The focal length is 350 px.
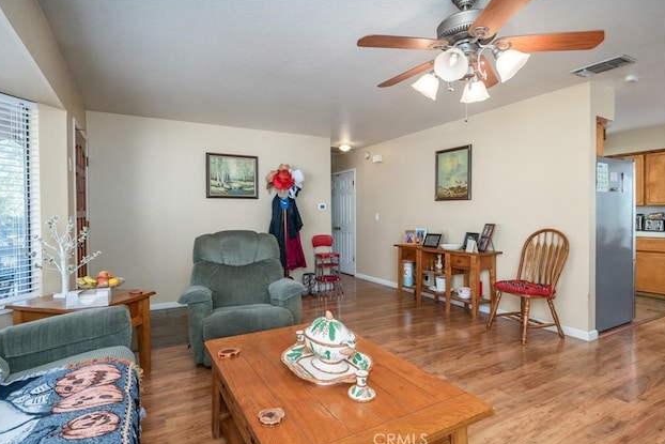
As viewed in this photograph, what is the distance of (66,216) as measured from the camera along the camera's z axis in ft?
8.14

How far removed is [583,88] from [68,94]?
4309 mm

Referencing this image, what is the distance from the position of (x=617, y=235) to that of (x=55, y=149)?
4.86 metres

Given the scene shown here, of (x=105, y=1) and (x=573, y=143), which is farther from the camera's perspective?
(x=573, y=143)

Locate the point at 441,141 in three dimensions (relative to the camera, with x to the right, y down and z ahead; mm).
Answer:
(1423, -1053, 4541)

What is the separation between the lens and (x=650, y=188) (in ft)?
15.5

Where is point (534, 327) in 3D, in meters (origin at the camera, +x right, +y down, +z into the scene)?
(1.80, 0.94, 3.09)

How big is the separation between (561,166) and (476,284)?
1.41 m

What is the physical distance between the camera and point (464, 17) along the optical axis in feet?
5.32

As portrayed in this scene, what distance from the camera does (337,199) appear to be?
6.91 meters

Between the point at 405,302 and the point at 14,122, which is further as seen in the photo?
the point at 405,302

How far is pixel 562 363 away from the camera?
2622mm

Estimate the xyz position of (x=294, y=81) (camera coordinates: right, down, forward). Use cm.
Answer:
(-33, -120, 296)

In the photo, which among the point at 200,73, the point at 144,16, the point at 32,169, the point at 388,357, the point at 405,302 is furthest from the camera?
the point at 405,302

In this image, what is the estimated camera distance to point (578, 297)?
10.5 feet

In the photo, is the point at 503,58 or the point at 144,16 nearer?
the point at 503,58

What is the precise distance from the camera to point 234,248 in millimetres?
3050

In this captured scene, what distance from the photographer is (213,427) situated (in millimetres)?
1764

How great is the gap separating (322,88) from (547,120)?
2207 millimetres

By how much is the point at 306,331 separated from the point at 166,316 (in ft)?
10.0

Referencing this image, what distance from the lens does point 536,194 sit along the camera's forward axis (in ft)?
11.5

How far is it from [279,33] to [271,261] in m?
1.81

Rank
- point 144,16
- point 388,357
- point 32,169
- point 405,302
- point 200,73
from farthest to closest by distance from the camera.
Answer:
point 405,302
point 200,73
point 32,169
point 144,16
point 388,357
